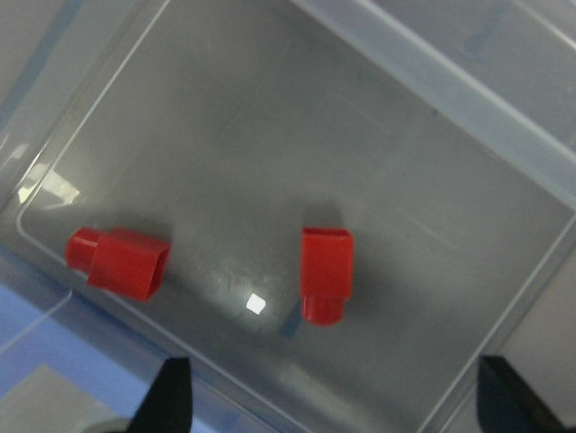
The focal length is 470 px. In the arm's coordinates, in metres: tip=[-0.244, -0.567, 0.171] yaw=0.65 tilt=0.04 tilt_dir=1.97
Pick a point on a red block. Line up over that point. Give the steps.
Red block: pixel (328, 248)
Going straight down, the gripper lands at: (318, 272)
Gap right in the picture ≈ 0.006 m
Gap up in the picture ≈ 0.013 m
Picture right, in the arm's axes = (cos(yaw), sin(yaw)) = (cos(0.65), sin(0.65)) = (0.796, 0.605)
Picture up, in the arm's axes = (-sin(yaw), cos(yaw)) = (-0.605, 0.796)
Move = gap right * picture right + gap up * picture up = 0.006 * (0.796, 0.605) + 0.013 * (-0.605, 0.796) = (-0.003, 0.014) m
Goal = tip + move = (-0.244, -0.567) + (-0.003, 0.014) = (-0.247, -0.553) m
Length of the move = sqrt((-0.003)^2 + 0.014^2) = 0.014 m
Lined up already (within 0.02 m)? 0.014 < 0.02, so yes
